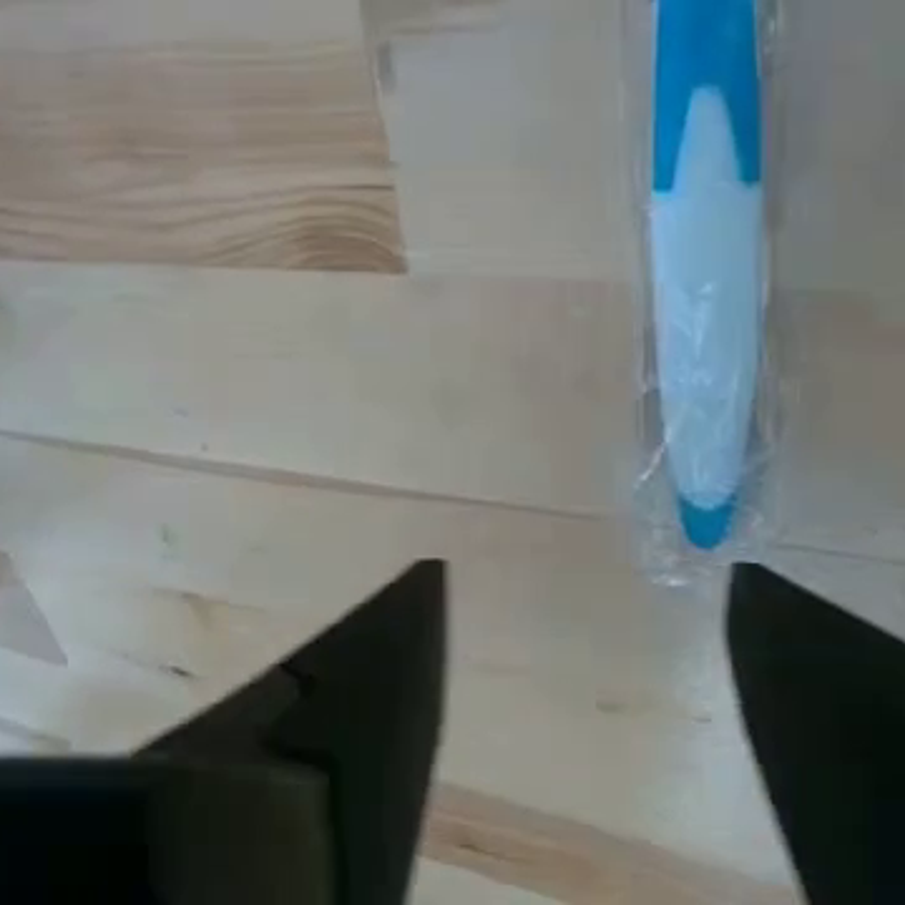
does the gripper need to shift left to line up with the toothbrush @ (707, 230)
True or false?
false
